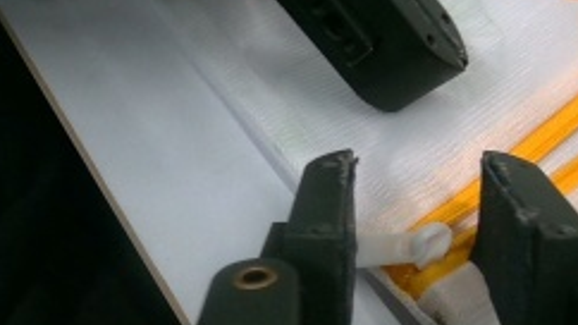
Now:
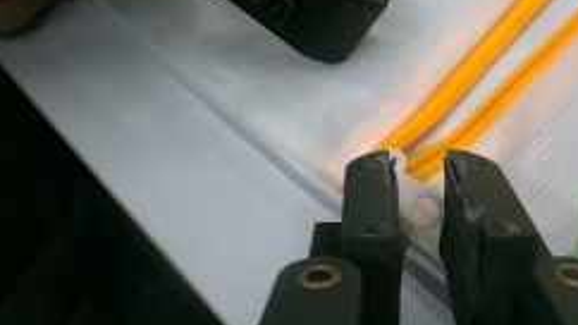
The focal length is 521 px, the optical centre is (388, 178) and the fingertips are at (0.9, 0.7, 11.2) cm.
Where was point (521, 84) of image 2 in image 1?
[577, 177]
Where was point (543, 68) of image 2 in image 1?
out of view
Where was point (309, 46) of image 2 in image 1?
[370, 91]
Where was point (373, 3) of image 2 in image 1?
[453, 66]
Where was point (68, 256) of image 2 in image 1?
[23, 234]
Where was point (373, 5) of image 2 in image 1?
[452, 68]
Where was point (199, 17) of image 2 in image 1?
[247, 25]
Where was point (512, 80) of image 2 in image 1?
[568, 170]
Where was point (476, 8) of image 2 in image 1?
[544, 87]
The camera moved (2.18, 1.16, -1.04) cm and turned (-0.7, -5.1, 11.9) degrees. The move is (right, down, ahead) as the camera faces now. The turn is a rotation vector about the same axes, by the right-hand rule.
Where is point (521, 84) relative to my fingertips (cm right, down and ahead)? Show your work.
Match in image 1: (577, 177)
Lens distortion: small
Without the rotation = (577, 177) rotated by (0.7, 5.1, -11.9) degrees = (626, 125)
Disparity in x = 626 - 521 = 105 px
Pixels from centre = 626 - 388 = 238 px
Depth = (focal length * move right - pixels from centre * move ahead) / disparity = (521 * 2.18 - 238 * (-1.04)) / 105 = (1135.78 - (-247.52)) / 105 = 1383.3 / 105 = 13.2 cm
Right of the camera = (x - centre x) * depth / focal length = (521 - 388) * 13.2 / 521 = 3.4 cm
Down from the camera = (y - centre y) * depth / focal length = (84 - 178) * 13.2 / 521 = -2.4 cm
From the fingertips = (right, down, depth) - fingertips = (3.4, -2.4, 13.2) - (0.9, 0.7, 11.2) = (2.5, -3.1, 2.0) cm
Between the fingers? no
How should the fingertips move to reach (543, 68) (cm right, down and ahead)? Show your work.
Match in image 1: out of view, so can't triangulate
Depth: about 12.8 cm
Right of the camera = (x - centre x) * depth / focal length = (543 - 388) * 12.8 / 521 = 3.8 cm
Down from the camera = (y - centre y) * depth / focal length = (68 - 178) * 12.8 / 521 = -2.7 cm
From the fingertips = (right, down, depth) - fingertips = (3.8, -2.7, 12.8) - (0.9, 0.7, 11.2) = (2.9, -3.4, 1.6) cm
Between the fingers? no
